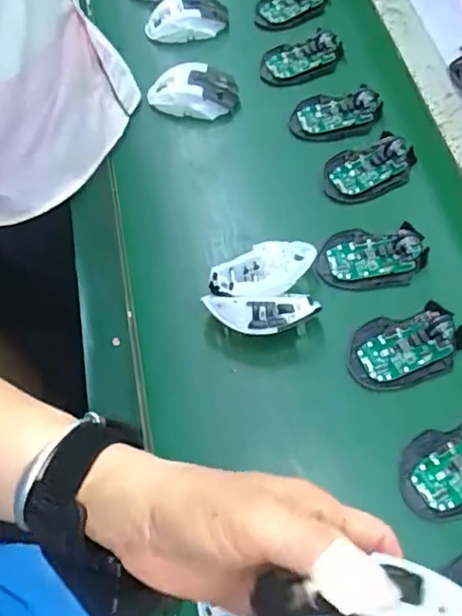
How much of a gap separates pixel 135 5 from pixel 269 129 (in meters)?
0.35

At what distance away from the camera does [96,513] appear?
0.26 m

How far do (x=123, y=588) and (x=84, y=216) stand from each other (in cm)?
47.7

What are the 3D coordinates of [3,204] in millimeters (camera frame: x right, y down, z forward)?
(-247, -113, 644)

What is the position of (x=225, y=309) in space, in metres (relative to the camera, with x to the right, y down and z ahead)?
(-0.005, 0.002, 0.563)

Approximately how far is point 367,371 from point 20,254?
419 mm

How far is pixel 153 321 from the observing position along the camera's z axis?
0.66 metres

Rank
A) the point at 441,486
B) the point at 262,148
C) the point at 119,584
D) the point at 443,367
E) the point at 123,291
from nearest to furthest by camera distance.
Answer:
the point at 119,584
the point at 441,486
the point at 443,367
the point at 123,291
the point at 262,148

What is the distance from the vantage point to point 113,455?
10.53 inches

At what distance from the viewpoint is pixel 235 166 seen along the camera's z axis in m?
0.71

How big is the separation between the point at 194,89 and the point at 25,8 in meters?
0.24

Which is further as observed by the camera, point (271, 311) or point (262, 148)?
point (262, 148)

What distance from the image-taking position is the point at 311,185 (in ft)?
2.24

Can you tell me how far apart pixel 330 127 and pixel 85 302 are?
36.6 centimetres

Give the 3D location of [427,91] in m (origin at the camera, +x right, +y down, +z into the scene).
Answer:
(0.255, -0.280, 0.748)

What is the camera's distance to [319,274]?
0.62 metres

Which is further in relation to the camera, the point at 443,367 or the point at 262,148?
the point at 262,148

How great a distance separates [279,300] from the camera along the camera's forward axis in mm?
559

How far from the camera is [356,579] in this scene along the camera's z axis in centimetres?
20.7

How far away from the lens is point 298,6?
833mm

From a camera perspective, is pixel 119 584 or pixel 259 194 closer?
pixel 119 584

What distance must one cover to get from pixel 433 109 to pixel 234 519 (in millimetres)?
659

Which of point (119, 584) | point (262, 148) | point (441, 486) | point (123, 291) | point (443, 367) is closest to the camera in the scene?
point (119, 584)
